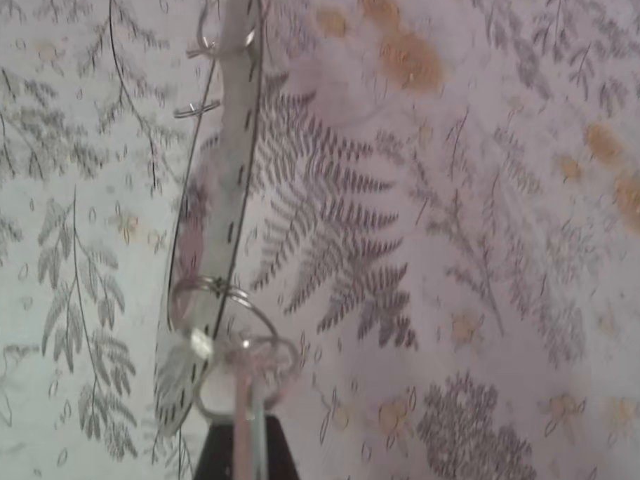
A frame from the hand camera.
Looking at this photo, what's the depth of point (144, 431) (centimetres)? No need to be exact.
approx. 20cm
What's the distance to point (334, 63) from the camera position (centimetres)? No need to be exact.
approx. 28cm
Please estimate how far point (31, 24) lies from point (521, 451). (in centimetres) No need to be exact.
approx. 32cm
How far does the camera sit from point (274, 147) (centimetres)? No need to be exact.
approx. 25cm
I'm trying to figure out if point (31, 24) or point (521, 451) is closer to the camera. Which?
point (31, 24)
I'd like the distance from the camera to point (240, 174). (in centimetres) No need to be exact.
approx. 24cm
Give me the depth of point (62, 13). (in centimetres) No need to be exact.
approx. 23cm
